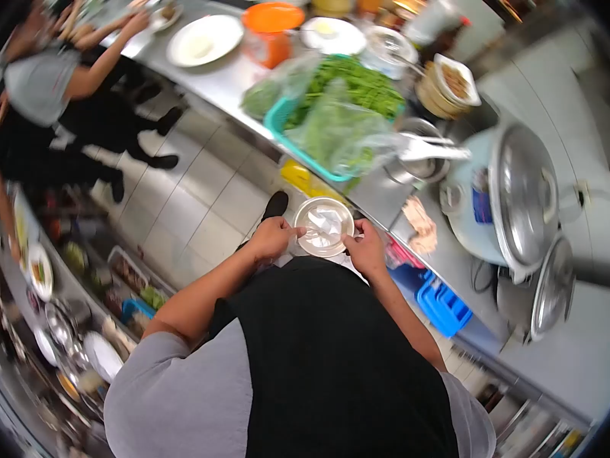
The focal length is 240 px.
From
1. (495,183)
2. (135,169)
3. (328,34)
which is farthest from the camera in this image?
(135,169)

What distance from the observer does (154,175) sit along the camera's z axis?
1.390 meters

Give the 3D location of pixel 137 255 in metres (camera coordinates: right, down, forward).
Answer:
(-1.232, 0.198, 1.406)

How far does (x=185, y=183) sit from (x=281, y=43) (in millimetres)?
1205

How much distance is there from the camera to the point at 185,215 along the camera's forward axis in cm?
142.4

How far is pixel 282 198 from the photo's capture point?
1.446 metres

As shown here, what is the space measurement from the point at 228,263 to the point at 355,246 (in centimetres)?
27.1

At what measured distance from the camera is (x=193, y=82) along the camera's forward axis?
25.93 inches

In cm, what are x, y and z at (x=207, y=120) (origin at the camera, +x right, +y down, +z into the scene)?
(-65.7, -73.3, 137.2)

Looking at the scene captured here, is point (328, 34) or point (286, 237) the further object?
point (328, 34)

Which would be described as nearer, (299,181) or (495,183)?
(495,183)

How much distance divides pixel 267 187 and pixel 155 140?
89.4cm

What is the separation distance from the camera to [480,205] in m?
0.485

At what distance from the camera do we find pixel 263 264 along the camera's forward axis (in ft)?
1.610

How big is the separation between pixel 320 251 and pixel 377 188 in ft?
0.931

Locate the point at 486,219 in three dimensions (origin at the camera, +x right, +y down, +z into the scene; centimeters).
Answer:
(46.5, -2.4, 46.7)

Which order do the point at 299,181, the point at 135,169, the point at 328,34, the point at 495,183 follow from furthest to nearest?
the point at 135,169 > the point at 299,181 > the point at 328,34 > the point at 495,183

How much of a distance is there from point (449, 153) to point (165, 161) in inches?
65.65

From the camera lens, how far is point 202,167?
1451 mm

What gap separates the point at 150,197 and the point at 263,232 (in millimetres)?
1366

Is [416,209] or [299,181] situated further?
[299,181]

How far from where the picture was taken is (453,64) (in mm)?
465

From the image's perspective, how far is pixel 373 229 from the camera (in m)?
0.522
